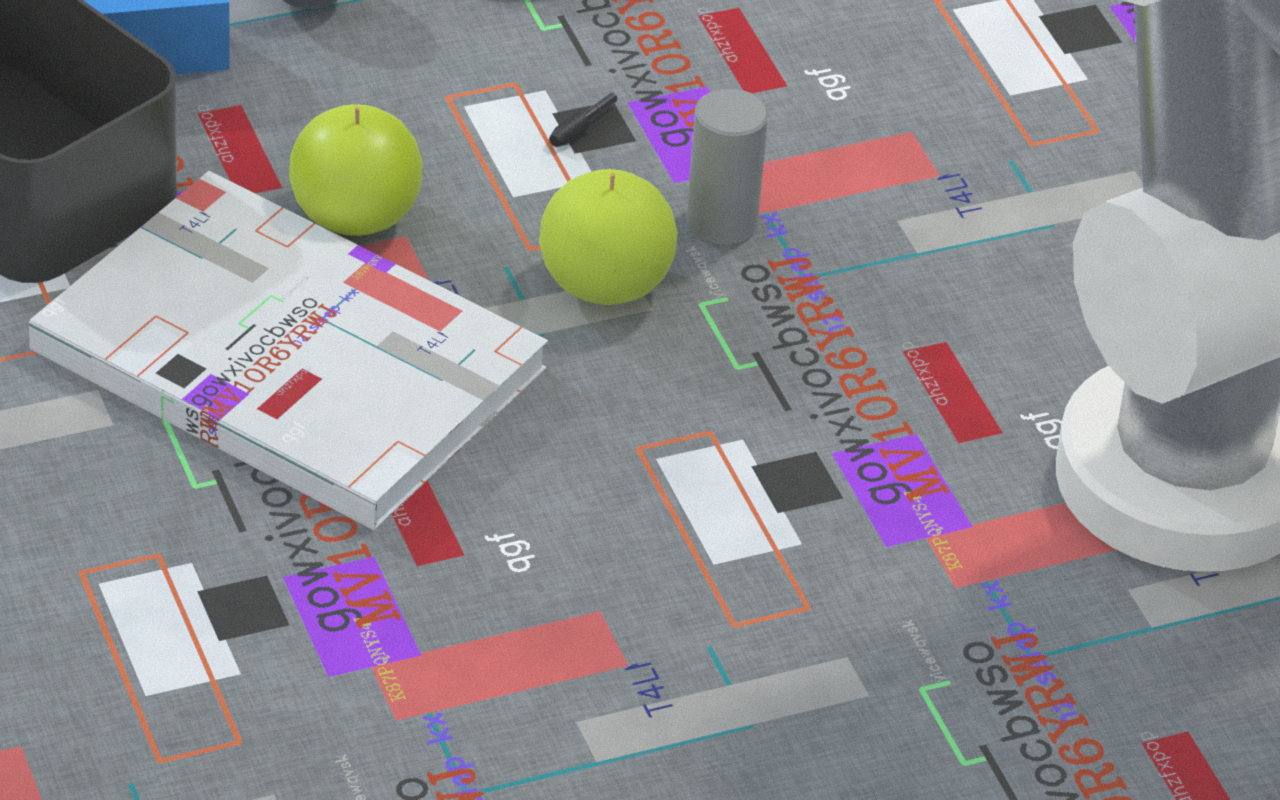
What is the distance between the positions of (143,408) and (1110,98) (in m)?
0.618

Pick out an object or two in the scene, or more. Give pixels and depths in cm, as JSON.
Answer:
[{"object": "book", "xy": [289, 348], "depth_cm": 264.0}, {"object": "plug", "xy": [579, 122], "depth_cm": 280.8}]

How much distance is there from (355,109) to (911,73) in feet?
1.187

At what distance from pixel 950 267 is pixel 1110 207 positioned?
0.874ft

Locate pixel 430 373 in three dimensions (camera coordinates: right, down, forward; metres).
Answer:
(-0.112, -0.014, 2.632)

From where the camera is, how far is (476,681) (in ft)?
8.187

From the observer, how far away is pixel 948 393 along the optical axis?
2.674m

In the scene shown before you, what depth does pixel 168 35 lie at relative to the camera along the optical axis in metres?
2.815

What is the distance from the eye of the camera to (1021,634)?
2.542 meters

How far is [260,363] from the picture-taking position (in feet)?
8.629

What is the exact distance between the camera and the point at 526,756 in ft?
8.069

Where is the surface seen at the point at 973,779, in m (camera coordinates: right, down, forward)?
(0.167, 0.190, 2.465)

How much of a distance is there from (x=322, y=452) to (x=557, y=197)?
0.694ft

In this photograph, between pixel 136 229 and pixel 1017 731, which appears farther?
pixel 136 229

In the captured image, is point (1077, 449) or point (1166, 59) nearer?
point (1166, 59)

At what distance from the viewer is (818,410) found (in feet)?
8.720

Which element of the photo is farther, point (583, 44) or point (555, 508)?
point (583, 44)

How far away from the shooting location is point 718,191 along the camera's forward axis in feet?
8.943
